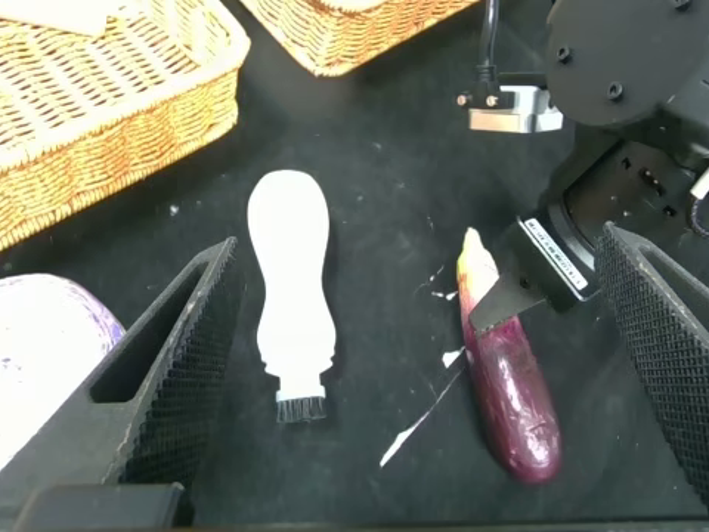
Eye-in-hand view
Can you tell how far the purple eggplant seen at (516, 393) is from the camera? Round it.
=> Approx. 27 cm
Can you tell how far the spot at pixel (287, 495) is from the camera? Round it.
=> Approx. 25 cm
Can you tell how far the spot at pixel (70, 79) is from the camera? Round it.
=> Approx. 31 cm
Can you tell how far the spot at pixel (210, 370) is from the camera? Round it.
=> Approx. 10 cm
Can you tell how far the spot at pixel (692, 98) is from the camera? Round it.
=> Approx. 15 cm
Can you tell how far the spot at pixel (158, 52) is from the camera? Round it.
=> Approx. 33 cm
